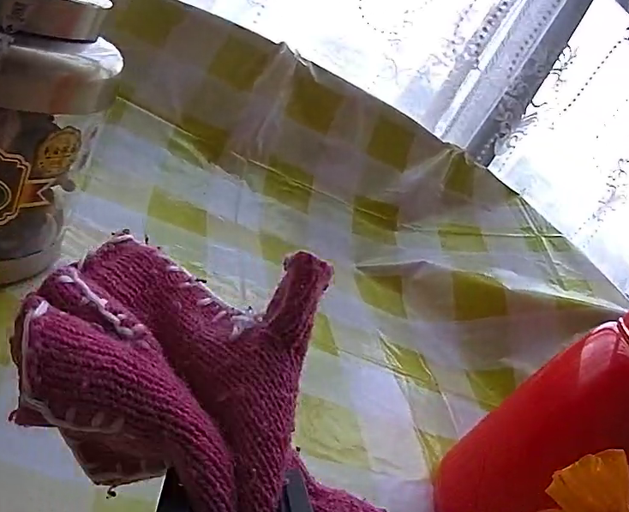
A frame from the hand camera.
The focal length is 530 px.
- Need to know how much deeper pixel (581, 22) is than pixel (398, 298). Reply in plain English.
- Pixel (581, 22) is more remote from the camera than pixel (398, 298) by 105 mm.
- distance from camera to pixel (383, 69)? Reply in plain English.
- The depth at pixel (383, 69) is 649 mm.
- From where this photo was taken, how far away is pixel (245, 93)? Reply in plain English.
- The estimated depth of pixel (245, 93) from the camera is 583 mm.
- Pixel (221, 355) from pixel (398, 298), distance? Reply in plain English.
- The distance from pixel (221, 355) to pixel (398, 298) is 457 mm.
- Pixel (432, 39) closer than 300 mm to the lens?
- no
